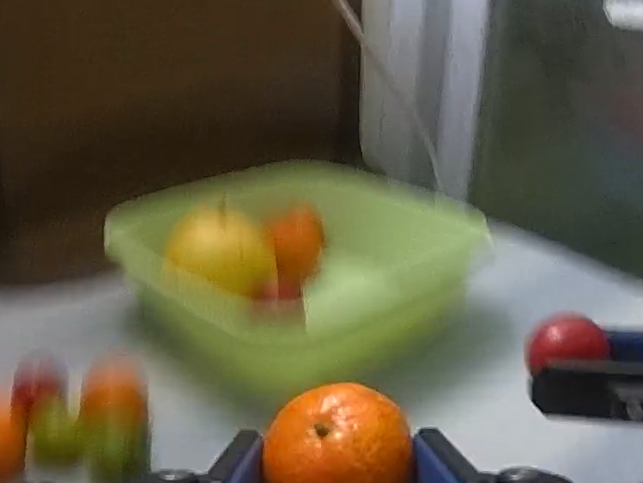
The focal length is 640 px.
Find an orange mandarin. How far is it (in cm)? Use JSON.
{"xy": [336, 458], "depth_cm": 12.4}
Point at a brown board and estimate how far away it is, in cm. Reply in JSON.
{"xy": [152, 49], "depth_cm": 43.4}
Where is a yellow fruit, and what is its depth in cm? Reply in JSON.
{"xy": [217, 248], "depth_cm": 32.8}
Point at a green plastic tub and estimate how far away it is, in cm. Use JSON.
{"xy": [416, 299], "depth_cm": 31.5}
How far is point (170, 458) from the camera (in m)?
0.255
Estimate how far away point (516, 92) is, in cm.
54.7
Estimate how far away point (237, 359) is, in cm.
29.7
